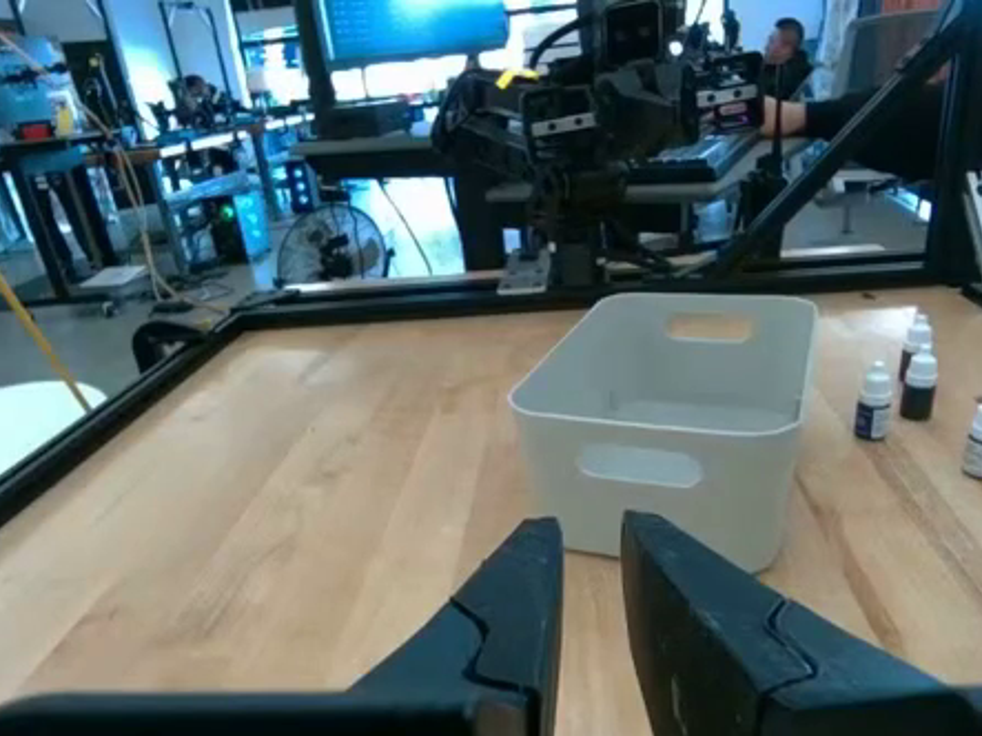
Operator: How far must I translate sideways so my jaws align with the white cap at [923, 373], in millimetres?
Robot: Right: 250mm
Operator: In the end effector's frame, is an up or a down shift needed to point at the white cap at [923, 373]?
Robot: Down
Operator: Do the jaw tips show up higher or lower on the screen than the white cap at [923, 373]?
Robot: Lower
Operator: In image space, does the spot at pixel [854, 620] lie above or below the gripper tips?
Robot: Below
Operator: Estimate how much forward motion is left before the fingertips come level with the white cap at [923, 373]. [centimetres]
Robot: 34.4cm
